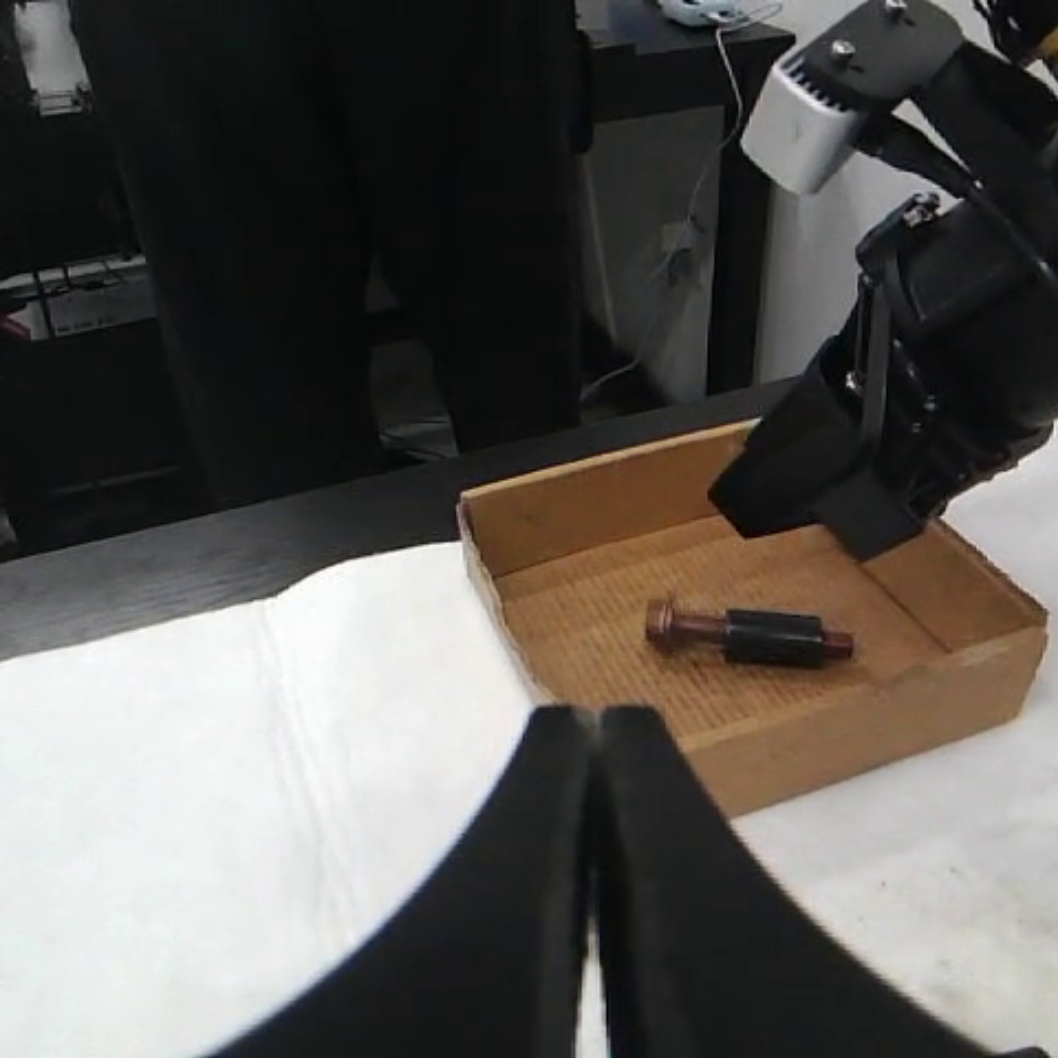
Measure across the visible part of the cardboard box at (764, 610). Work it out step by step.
True size: about 16.8 cm
Endpoints: (527, 673), (979, 554)
Apparent size = sqrt((979 - 527)^2 + (673 - 554)^2) = 467 px
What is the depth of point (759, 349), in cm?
154.0
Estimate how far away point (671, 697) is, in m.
0.386
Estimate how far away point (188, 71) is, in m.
0.677
